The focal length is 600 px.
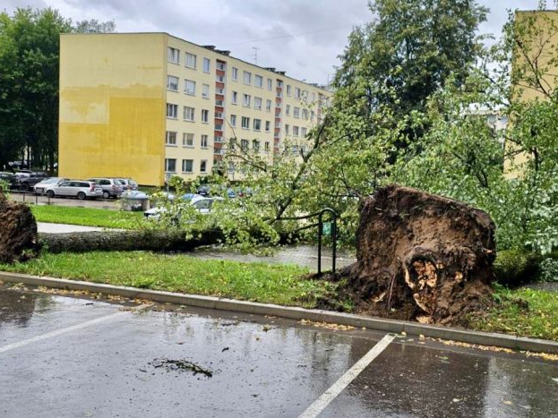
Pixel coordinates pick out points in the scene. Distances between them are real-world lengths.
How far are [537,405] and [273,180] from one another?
973cm

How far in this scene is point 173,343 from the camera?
676 centimetres

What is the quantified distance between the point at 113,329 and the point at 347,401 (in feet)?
11.3

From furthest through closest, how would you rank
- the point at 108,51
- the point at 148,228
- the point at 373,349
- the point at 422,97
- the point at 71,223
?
the point at 108,51 > the point at 422,97 > the point at 71,223 > the point at 148,228 > the point at 373,349

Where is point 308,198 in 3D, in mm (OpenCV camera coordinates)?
(690, -250, 13922)

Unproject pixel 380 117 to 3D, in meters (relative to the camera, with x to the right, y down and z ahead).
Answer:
(2.44, -2.20, 14.35)

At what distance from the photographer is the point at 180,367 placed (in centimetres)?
587

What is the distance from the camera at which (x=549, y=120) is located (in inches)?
456

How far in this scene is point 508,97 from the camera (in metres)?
13.6

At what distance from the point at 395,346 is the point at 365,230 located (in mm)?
2177

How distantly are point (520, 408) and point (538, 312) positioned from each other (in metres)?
3.29

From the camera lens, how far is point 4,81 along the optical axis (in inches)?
2359

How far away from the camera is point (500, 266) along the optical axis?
419 inches

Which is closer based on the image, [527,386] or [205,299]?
[527,386]

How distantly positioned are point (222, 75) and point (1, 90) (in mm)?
21606

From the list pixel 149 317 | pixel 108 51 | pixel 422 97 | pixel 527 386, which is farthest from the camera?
pixel 108 51

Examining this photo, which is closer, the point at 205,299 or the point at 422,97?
the point at 205,299

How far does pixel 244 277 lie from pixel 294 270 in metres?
1.53

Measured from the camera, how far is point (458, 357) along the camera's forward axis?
6.44 meters

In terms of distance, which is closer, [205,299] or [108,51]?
[205,299]

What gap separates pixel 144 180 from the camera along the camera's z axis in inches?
2144

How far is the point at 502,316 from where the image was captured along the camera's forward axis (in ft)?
24.5

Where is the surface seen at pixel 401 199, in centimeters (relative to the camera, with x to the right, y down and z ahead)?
(176, -14, 853)
